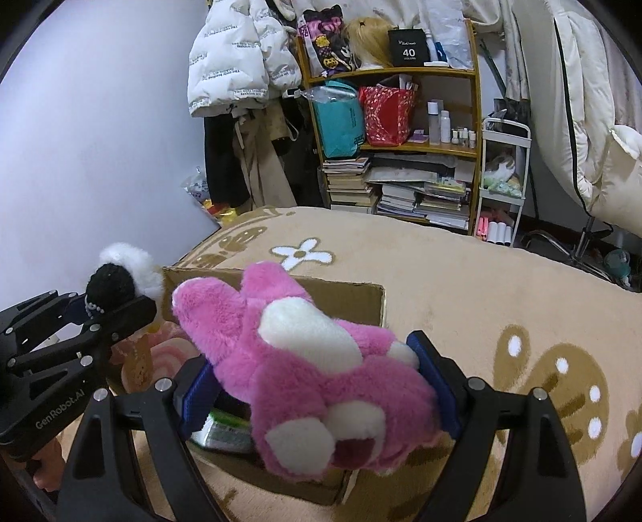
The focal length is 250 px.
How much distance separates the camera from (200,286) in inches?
3.66

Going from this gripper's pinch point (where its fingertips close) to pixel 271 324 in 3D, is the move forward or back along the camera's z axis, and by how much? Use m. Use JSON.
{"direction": "back", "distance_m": 0.044}

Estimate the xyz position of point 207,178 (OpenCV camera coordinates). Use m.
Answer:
(-0.525, -0.409, 1.017)

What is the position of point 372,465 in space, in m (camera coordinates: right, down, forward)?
(0.019, 0.071, 0.066)

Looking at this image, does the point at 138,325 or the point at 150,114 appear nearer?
the point at 138,325

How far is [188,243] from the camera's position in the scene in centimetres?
120.1

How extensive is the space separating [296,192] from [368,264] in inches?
34.99

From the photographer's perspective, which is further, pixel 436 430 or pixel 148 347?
pixel 148 347

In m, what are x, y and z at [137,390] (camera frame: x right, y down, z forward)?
(-0.151, 0.103, 0.144)

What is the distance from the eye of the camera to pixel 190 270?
0.742 ft

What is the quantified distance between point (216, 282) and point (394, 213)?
1.044m

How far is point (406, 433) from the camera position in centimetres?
6.5

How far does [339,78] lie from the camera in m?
0.777

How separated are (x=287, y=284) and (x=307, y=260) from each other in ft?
0.902

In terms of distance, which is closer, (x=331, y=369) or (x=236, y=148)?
(x=331, y=369)

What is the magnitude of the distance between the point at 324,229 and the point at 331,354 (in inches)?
15.69

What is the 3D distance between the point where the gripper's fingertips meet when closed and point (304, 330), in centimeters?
4.9

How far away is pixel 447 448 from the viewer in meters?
0.154

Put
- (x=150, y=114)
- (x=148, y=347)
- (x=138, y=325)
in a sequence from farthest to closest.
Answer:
(x=150, y=114), (x=148, y=347), (x=138, y=325)

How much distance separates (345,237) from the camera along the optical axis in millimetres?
429

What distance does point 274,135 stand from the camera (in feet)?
3.235

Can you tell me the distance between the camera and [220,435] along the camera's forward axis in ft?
0.428

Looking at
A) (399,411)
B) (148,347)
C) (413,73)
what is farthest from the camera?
(413,73)

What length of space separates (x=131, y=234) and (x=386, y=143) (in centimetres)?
119.8

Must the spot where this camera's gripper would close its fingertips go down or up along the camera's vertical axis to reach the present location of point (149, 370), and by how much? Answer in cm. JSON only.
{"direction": "down", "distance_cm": 4.9}

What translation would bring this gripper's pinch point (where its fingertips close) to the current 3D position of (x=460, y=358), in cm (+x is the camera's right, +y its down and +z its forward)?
(14.7, 6.1, 9.0)

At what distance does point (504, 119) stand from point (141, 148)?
4.837ft
